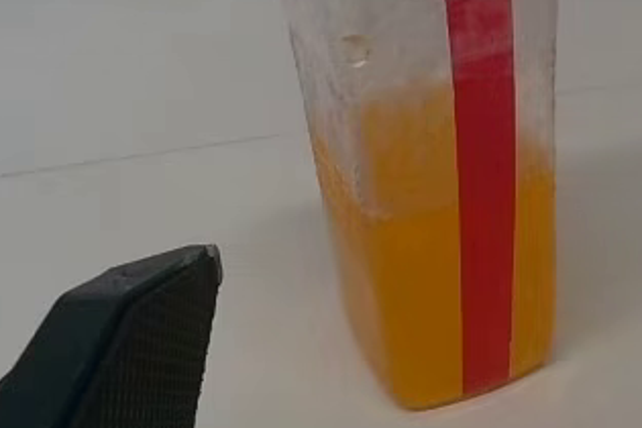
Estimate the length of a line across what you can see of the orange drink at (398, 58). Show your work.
Real size ≈ 5.1 cm
Edges: (295, 59), (556, 57)
Size in the image = √((556 − 295)² + (59 − 57)²) = 261 px
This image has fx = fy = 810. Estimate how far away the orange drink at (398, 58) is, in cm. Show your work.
Depth = focal length × real size / size in the image = 810 × 5.1 / 261 = 15.8 cm
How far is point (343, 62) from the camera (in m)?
0.14
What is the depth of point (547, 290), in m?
0.18
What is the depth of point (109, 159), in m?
0.29
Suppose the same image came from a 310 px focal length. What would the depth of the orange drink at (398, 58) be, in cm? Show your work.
Depth = focal length × real size / size in the image = 310 × 5.1 / 261 = 6.1 cm
